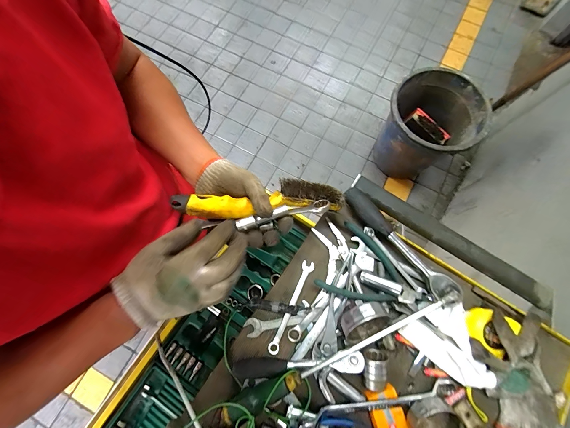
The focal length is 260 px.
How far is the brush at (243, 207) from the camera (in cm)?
37.7
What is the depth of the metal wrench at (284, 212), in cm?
37.7
